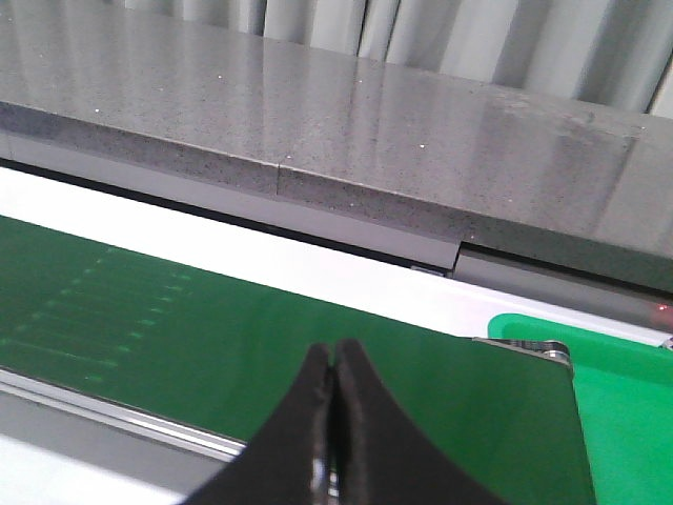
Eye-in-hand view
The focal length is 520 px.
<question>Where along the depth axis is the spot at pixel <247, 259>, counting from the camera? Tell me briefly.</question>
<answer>59 cm from the camera.</answer>
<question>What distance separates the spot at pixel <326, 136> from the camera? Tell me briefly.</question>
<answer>68 cm from the camera.</answer>
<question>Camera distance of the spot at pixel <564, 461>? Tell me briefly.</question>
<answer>Approximately 33 cm.</answer>
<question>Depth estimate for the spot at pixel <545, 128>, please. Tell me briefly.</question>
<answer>Somewhere near 85 cm.</answer>
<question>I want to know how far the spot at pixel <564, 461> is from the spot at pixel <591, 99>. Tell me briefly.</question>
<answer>About 93 cm, straight-line.</answer>
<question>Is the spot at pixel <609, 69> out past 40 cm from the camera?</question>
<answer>yep</answer>
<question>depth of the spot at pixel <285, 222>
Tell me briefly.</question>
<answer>About 63 cm from the camera.</answer>
